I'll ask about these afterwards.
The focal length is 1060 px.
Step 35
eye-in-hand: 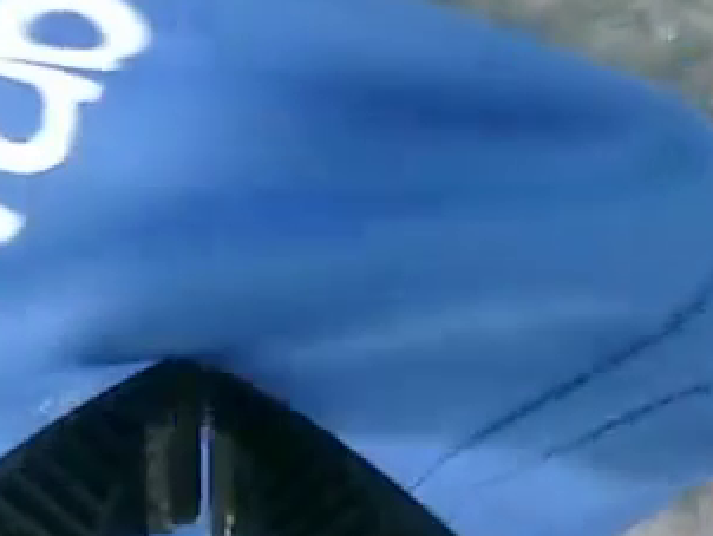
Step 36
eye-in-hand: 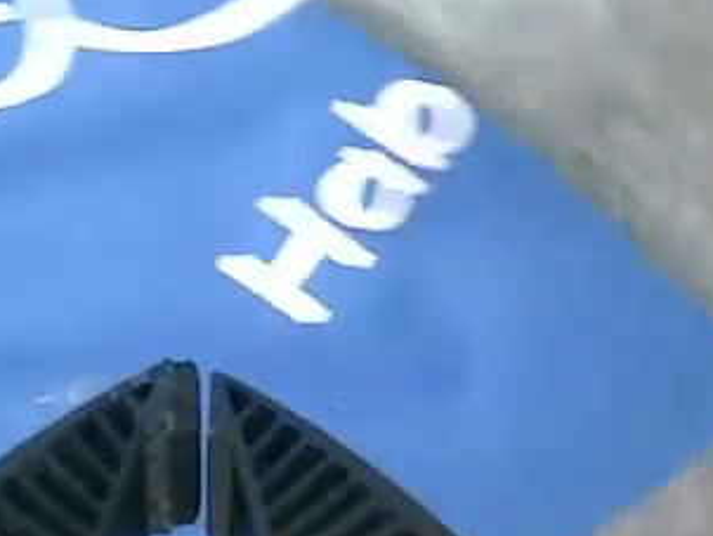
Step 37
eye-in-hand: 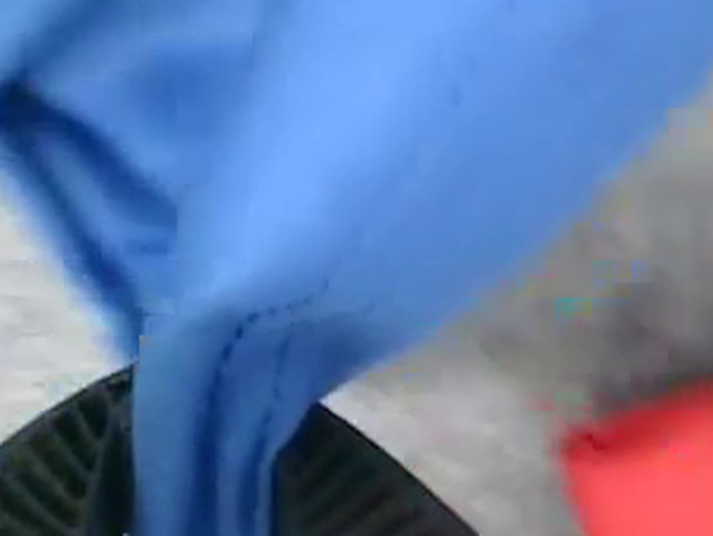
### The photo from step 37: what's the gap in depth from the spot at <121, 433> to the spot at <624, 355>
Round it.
12 centimeters

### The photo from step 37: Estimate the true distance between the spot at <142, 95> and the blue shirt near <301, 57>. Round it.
9 centimeters

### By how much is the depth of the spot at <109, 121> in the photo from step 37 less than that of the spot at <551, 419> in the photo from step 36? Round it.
4 centimeters

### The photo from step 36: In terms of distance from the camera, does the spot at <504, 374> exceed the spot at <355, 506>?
yep

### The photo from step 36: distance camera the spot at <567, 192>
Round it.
20 centimeters

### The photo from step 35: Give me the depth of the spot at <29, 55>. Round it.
10 centimeters

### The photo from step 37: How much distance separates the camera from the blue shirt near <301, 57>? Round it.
10 centimeters

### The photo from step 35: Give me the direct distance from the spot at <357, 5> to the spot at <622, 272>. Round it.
4 centimeters

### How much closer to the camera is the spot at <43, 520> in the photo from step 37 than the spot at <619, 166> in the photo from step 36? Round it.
10 centimeters

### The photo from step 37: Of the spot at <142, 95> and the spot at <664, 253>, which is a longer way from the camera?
the spot at <664, 253>

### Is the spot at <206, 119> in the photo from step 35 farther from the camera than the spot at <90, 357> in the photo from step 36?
nope

